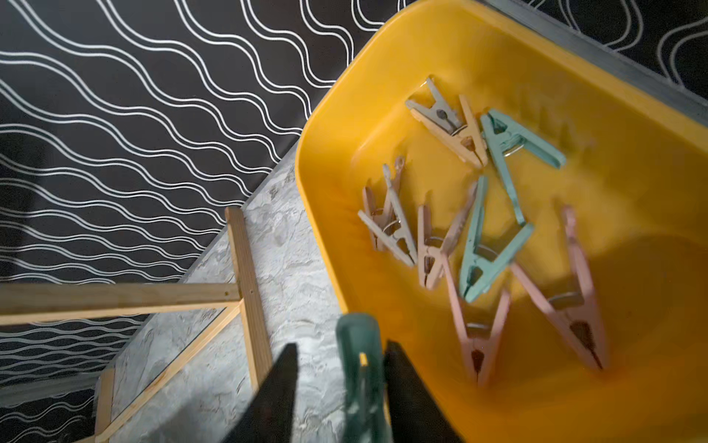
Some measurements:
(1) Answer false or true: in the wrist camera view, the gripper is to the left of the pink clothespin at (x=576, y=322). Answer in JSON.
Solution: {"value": "true"}
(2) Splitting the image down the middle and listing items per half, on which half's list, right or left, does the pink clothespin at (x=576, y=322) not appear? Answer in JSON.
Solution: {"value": "left"}
